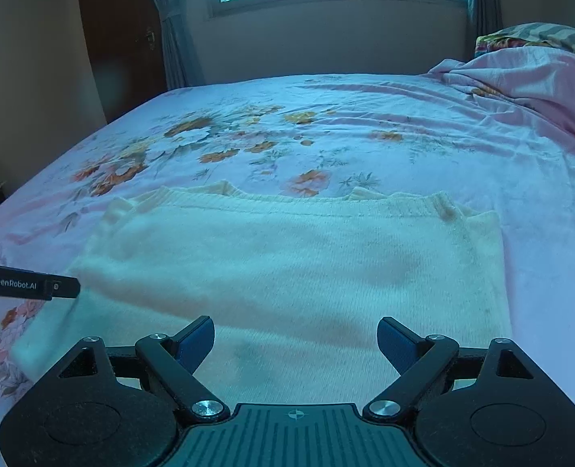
what depth is the point at (394, 217) at
Measure in cm. Number only.

27.5

Distance of the point at (138, 76) from the lens? Measure in cm. Number only.

191.7

Pick the nearer of the point at (155, 171) and the point at (464, 214).

point at (464, 214)

dist the point at (511, 282) to the point at (464, 214)? Measure in cm. Number only.

9.1

